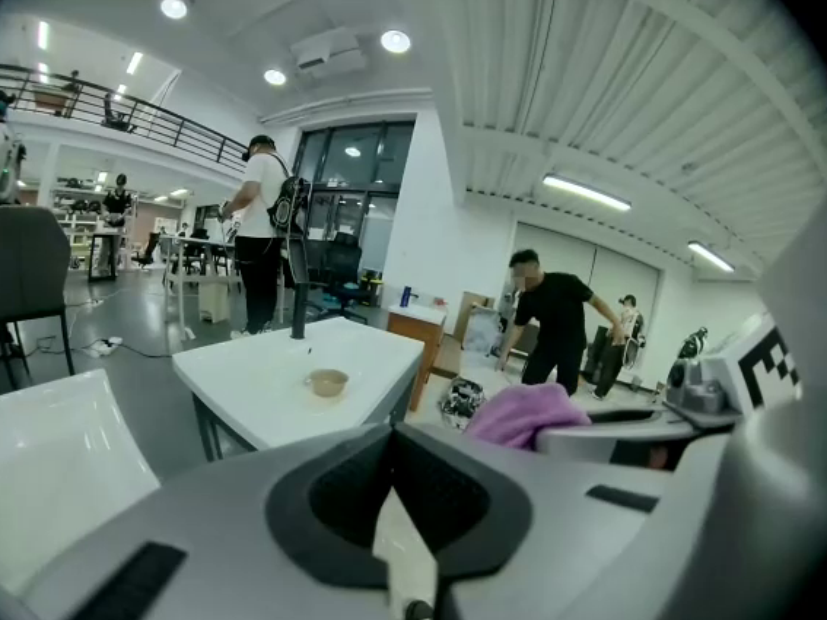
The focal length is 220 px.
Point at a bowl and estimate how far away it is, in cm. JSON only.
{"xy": [327, 380], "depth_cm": 42.3}
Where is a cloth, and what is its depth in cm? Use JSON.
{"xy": [525, 415], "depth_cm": 13.6}
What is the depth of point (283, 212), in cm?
111.4
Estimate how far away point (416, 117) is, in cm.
331.8
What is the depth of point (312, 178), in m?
4.299
